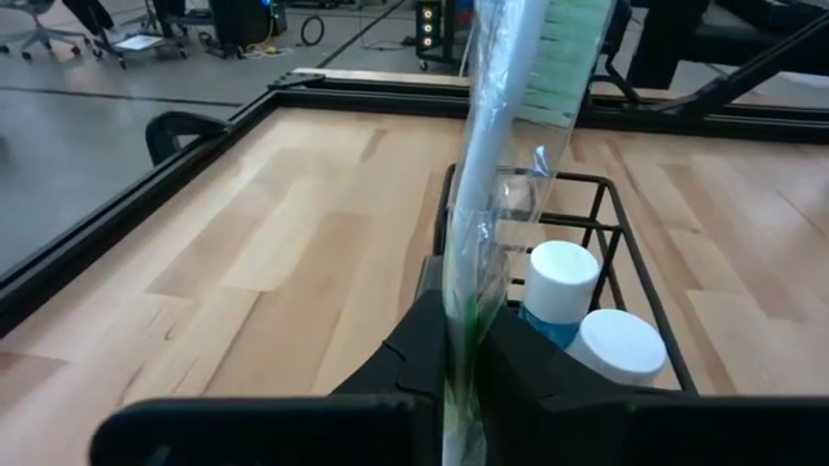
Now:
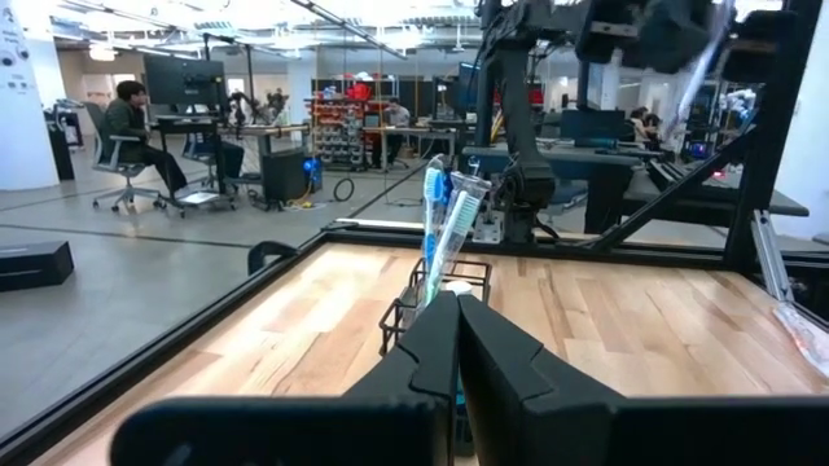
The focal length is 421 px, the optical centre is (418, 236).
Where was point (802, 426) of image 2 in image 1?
on the gripper
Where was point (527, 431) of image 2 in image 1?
on the gripper
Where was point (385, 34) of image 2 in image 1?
out of view
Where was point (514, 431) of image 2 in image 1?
on the gripper
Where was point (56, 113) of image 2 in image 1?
out of view
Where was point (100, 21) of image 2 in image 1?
out of view
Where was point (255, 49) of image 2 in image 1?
out of view
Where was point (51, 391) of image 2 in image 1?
out of view
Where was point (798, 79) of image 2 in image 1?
out of view
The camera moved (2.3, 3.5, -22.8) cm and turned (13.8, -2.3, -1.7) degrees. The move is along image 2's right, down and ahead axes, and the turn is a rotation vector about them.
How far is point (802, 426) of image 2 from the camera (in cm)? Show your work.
In image 1: it moves with the camera, so can't triangulate
Estimated depth ≈ 3.6 cm
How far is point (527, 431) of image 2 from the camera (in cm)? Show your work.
In image 1: it moves with the camera, so can't triangulate
Estimated depth ≈ 5.7 cm
